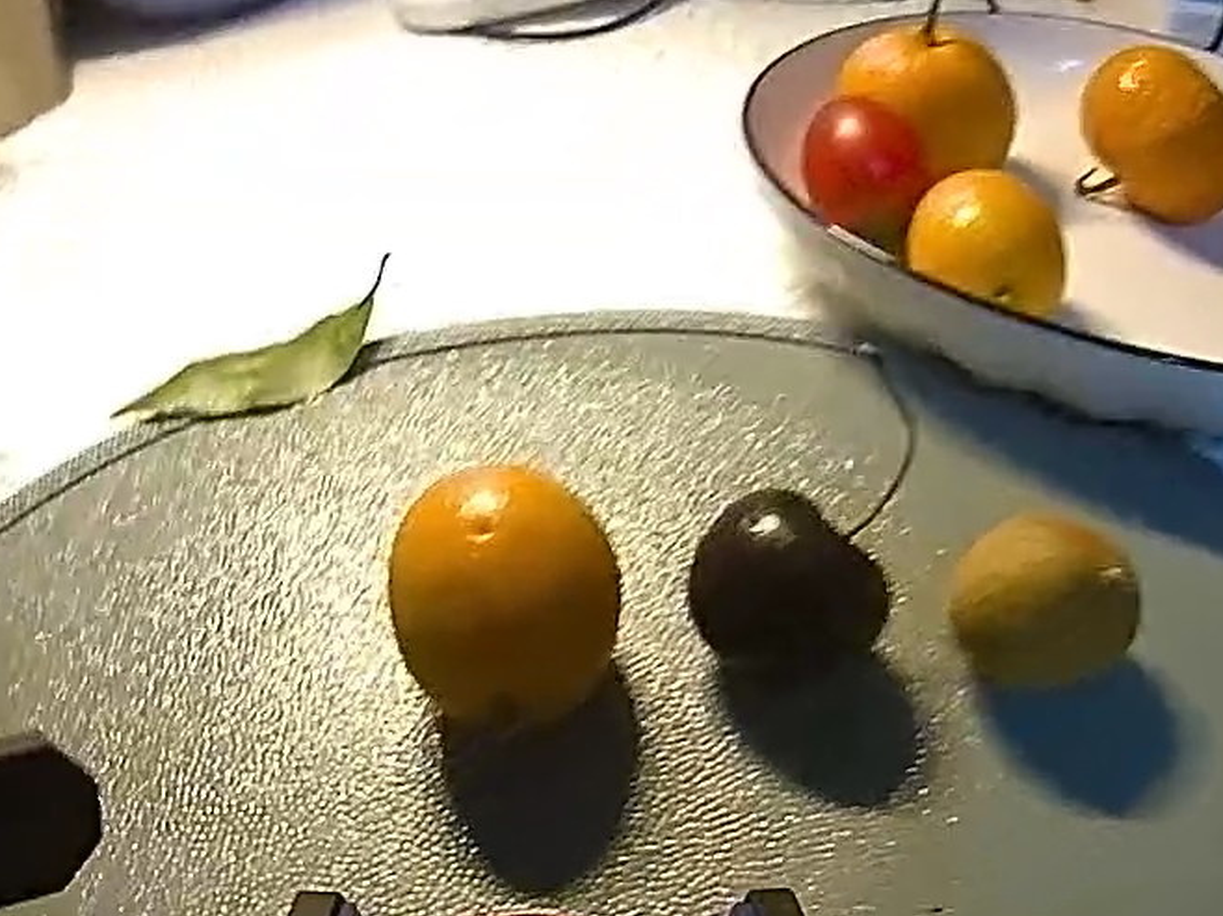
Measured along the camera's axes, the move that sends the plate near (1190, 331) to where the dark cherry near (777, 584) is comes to 10.6 centimetres left, 5.7 centimetres down and 5.8 centimetres back.
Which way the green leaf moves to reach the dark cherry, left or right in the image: right.
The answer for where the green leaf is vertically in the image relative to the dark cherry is up.
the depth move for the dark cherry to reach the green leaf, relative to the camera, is farther
